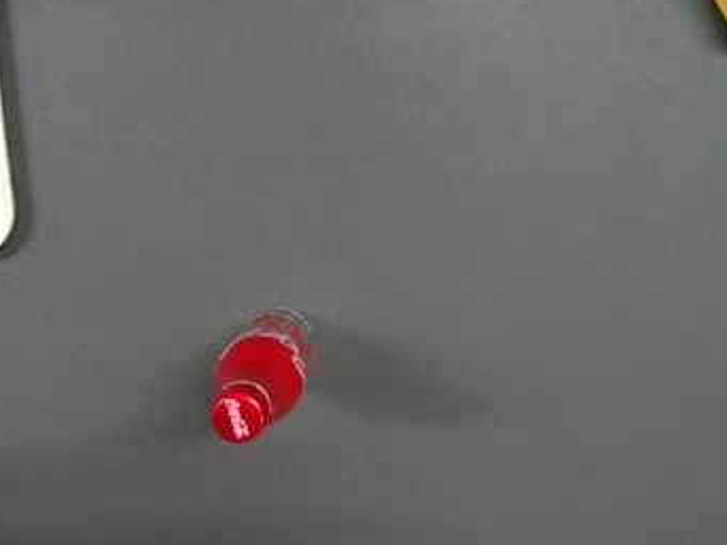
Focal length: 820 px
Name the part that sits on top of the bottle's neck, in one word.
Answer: Cap
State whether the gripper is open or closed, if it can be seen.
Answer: I can't tell, because the gripper's fingers aren't clearly visible in this photo.
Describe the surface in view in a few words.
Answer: A plain, dark grey surface.
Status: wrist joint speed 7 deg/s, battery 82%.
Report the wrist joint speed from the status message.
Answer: The wrist joint speed is 7 deg/s.
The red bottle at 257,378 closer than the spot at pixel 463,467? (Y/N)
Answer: Y.
